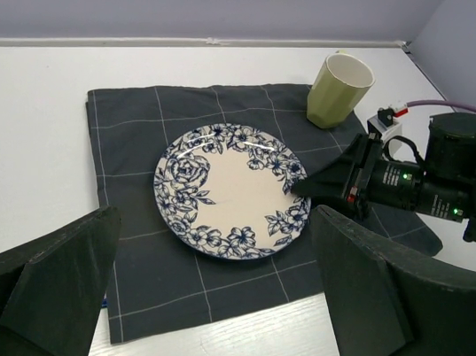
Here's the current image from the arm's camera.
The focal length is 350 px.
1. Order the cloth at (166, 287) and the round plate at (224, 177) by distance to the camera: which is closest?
It's the cloth.
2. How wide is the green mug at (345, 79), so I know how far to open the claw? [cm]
The green mug at (345, 79): about 7.5 cm.
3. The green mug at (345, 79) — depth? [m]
Roughly 0.568 m.
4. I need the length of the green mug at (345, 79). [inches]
4.8 in end to end.
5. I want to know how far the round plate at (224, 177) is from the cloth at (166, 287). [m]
They're about 0.173 m apart.
